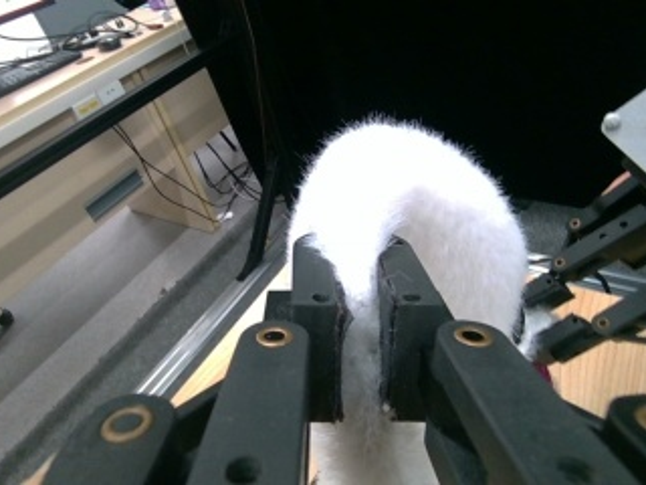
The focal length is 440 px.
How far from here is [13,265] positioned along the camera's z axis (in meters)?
1.159

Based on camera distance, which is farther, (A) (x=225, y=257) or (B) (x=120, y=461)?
(A) (x=225, y=257)

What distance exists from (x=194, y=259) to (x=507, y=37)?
121.3 centimetres

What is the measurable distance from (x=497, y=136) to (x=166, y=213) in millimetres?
1283

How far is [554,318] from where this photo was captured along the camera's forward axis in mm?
247

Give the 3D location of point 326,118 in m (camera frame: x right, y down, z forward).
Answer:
(0.009, -0.437, 1.544)

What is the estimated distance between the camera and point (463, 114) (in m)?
1.296

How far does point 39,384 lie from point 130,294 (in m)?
0.394

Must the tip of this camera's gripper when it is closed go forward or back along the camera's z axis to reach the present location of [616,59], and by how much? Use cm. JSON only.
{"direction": "forward", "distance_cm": 89.6}

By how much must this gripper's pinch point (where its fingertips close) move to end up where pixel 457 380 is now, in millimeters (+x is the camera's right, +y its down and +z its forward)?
(15, 12, -50)

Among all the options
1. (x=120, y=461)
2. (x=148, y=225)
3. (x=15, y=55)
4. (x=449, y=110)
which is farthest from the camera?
(x=148, y=225)

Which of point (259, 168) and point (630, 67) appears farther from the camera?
point (259, 168)

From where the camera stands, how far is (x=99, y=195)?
132.4 centimetres

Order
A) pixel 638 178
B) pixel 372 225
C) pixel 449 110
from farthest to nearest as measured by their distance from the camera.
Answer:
pixel 449 110, pixel 638 178, pixel 372 225

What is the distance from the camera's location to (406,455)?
93 mm

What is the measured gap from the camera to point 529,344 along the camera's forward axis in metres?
0.240

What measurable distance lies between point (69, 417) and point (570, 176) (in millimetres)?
1580

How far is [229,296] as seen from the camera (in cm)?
144.1

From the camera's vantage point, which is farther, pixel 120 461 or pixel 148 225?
pixel 148 225

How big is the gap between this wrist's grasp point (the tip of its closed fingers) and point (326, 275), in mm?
26

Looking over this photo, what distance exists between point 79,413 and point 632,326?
139.5 cm

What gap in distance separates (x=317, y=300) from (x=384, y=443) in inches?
1.41

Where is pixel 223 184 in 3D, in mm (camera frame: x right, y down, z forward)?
(-453, -261, 1966)

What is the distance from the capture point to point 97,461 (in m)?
0.048

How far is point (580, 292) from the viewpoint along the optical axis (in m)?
0.481

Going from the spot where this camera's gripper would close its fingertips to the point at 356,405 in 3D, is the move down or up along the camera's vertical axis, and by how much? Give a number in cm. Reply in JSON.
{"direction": "down", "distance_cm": 2.6}

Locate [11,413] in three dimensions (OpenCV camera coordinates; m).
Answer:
(-0.939, 0.514, 1.266)
